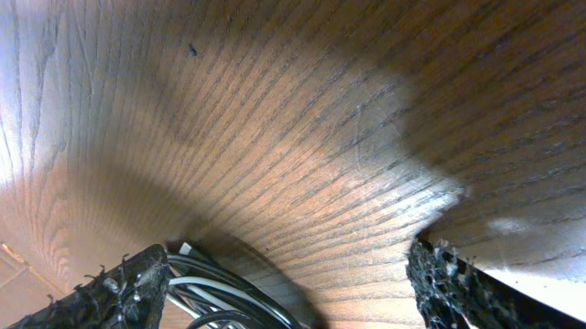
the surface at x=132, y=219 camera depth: 7.9 inches
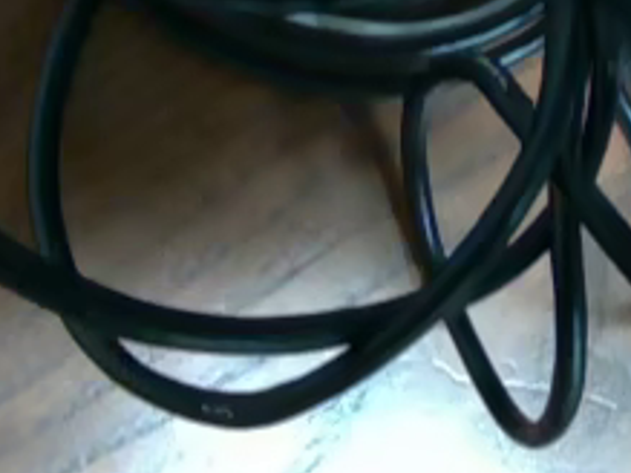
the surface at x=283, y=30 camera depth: 6.6 inches
